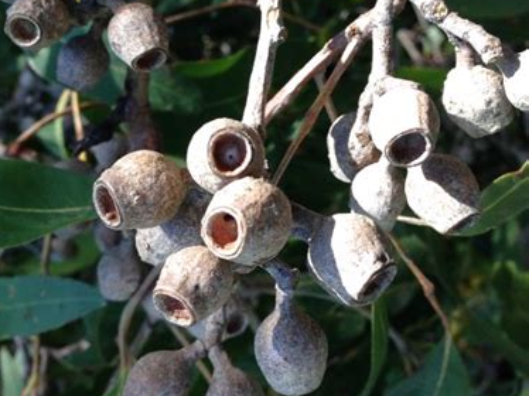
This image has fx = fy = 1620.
Query: Need depth of the grey-brown capsule seen at (290, 348) from the camera. Answer in cm. Tell me briefly.
Result: 33.3cm, roughly.
Query: Looking at this photo, what's the depth of the spot at pixel (344, 331) in cm? Tell me briefly.
Result: 51.2cm or so.
Query: Is the spot at pixel (77, 2) nearer to the camera than the spot at pixel (171, 277), or the other way round? Tell me briefly.
Result: Going with the spot at pixel (171, 277).
Query: What's the length of the vector from the spot at pixel (344, 331) to the grey-brown capsule seen at (290, 348) in cm? Tell me briefly.
Result: ~18.2cm
Query: What's the camera depth reading for the spot at pixel (483, 48) in cm? Tell me briefly.
Result: The camera is 30.9cm from the spot at pixel (483, 48).
Query: Distance of the spot at pixel (171, 277) relative to the spot at pixel (483, 48) in cm? Tell me briefly.
Result: approx 7.4cm
